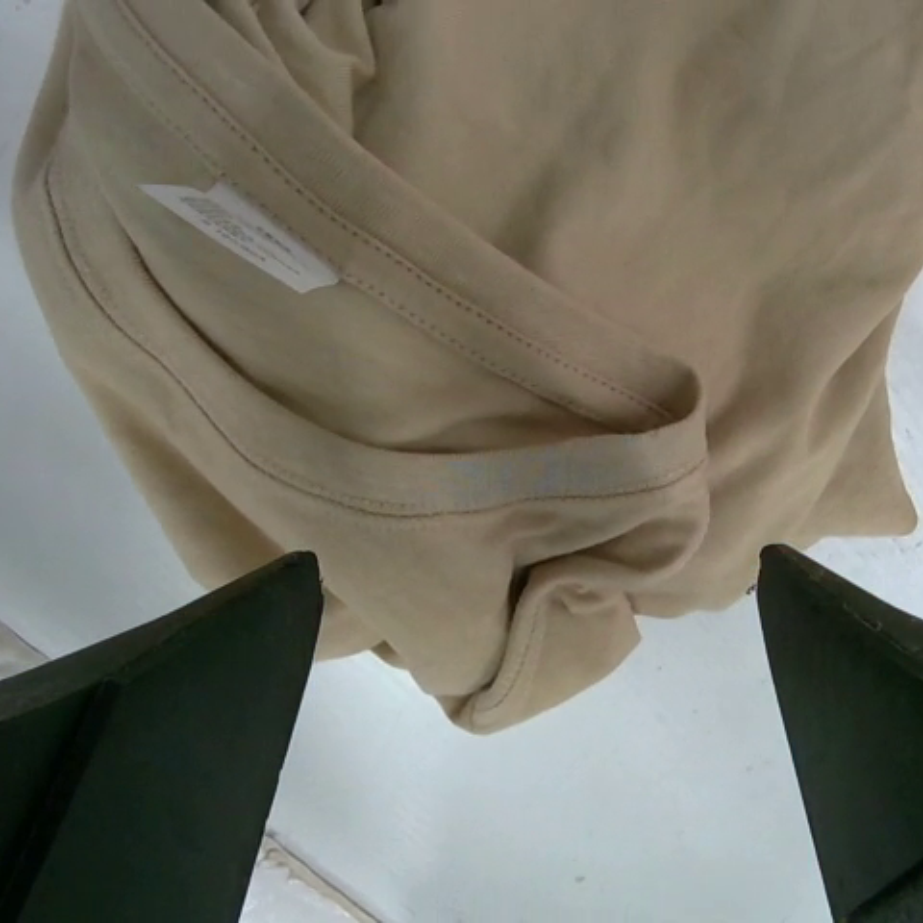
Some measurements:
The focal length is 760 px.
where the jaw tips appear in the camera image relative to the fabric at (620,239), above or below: below
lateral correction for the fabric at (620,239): right
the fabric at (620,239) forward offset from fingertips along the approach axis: 8.7 cm
